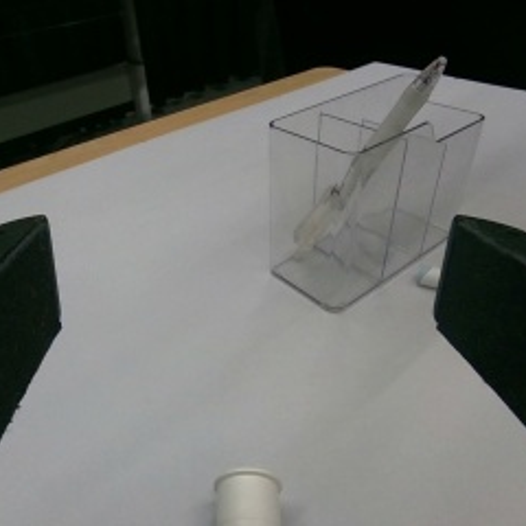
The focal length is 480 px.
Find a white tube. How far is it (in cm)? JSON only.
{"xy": [248, 487], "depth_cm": 17.8}
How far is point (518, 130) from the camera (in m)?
0.48
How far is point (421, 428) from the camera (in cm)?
22.0
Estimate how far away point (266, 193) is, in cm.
40.8
